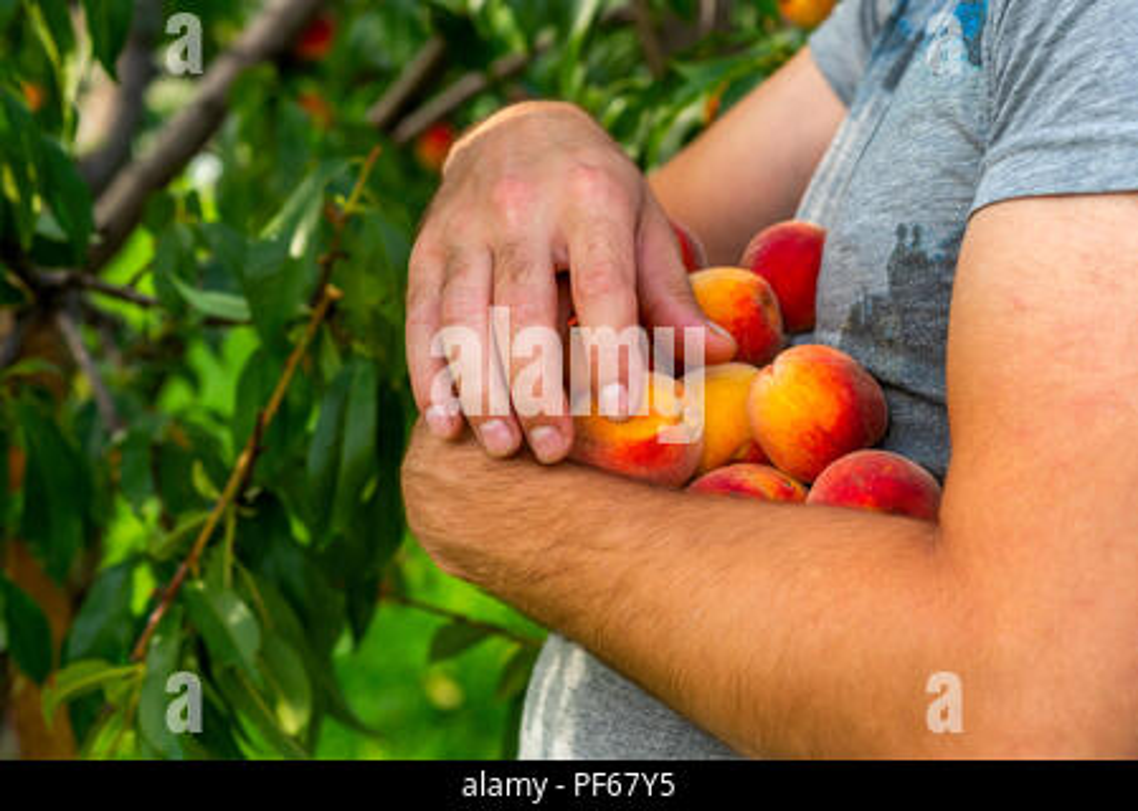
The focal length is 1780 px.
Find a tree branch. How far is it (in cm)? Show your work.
Location: (262, 416)
Endpoints: (135, 660), (378, 148)
Span in pixels = sqrt((378 - 135)^2 + (660 - 148)^2) = 567 px
Physical span: about 37.4 cm
Depth = focal length * physical span / span in pixels = 1780 * 37.4 / 567 = 117.4 cm
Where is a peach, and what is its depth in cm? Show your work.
Location: (814, 409)
Endpoints: (751, 427), (880, 391)
Span in pixels = sqrt((880 - 751)^2 + (427 - 391)^2) = 134 px
Physical span: about 6.8 cm
Depth = focal length * physical span / span in pixels = 1780 * 6.8 / 134 = 90.3 cm
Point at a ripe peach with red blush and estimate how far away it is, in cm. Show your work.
Location: (878, 485)
Endpoints: (817, 480), (939, 492)
Span in pixels = sqrt((939 - 817)^2 + (492 - 480)^2) = 123 px
Physical span: about 5.9 cm
Depth = focal length * physical span / span in pixels = 1780 * 5.9 / 123 = 85.4 cm
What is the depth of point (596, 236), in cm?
91.1
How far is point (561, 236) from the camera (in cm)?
93.1
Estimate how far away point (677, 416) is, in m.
0.893
